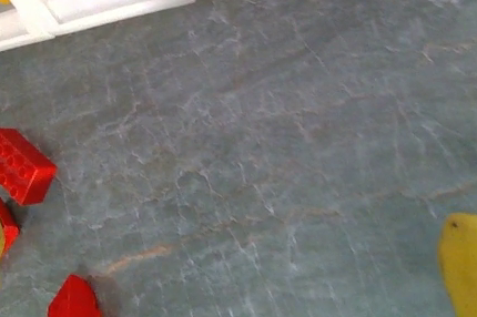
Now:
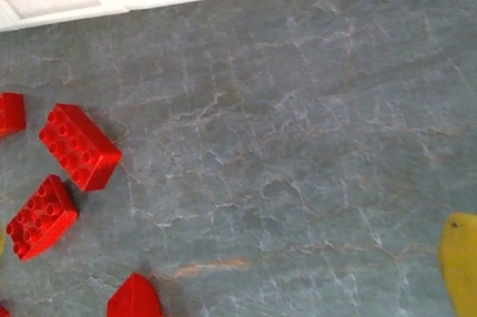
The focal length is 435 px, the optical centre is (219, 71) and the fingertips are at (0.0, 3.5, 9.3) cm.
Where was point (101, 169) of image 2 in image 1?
[37, 182]
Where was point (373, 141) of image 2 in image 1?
[261, 126]
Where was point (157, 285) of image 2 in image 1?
[93, 283]
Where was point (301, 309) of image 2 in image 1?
[215, 281]
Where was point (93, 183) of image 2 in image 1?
[31, 196]
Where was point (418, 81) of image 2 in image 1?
[291, 72]
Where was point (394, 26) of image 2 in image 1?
[270, 29]
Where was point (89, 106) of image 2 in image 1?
[26, 128]
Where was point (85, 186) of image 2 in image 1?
[23, 200]
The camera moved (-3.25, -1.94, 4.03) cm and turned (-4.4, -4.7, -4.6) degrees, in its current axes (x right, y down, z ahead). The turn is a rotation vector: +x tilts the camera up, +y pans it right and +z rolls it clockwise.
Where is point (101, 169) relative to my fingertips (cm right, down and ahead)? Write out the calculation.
Same point in image 1: (37, 182)
Lens distortion: small
With the camera's turn undone = (37, 182) rotated by (4.4, 4.7, 4.6) degrees = (73, 131)
Parallax in y = 131 − 169 = -38 px
Pixels from centre = 131 − 71 = 60 px
Depth = (focal length × move down − pixels from centre × move ahead) ÷ parallax = (435 × (-1.94) − 60 × 4.03) ÷ (-38) = (-843.9 − 241.8) ÷ (-38) = -1085.7 ÷ (-38) = 28.6 cm
Right of the camera = (x − centre x) × depth ÷ focal length = (101 − 219) × 28.6 ÷ 435 = -7.8 cm
Down from the camera = (y − centre y) × depth ÷ focal length = (169 − 71) × 28.6 ÷ 435 = 6.4 cm
From the fingertips = (right, down, depth) − fingertips = (-7.8, 6.4, 28.6) − (0.0, 3.5, 9.3) = (-7.8, 2.9, 19.3) cm
Between the fingers? no
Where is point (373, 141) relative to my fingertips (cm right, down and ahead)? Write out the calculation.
Same point in image 1: (261, 126)
Lens distortion: small
With the camera's turn undone = (261, 126) rotated by (4.4, 4.7, 4.6) degrees = (294, 97)
Parallax in x = 294 − 373 = -79 px
Pixels from centre = 294 − 219 = 75 px
Depth = (focal length × move right − pixels from centre × move ahead) ÷ parallax = (435 × (-3.25) − 75 × 4.03) ÷ (-79) = (-1413.75 − 302.25) ÷ (-79) = -1716 ÷ (-79) = 21.7 cm
Right of the camera = (x − centre x) × depth ÷ focal length = (373 − 219) × 21.7 ÷ 435 = 7.7 cm
Down from the camera = (y − centre y) × depth ÷ focal length = (141 − 71) × 21.7 ÷ 435 = 3.5 cm
From the fingertips = (right, down, depth) − fingertips = (7.7, 3.5, 21.7) − (0.0, 3.5, 9.3) = (7.7, 0.0, 12.4) cm
Between the fingers? no
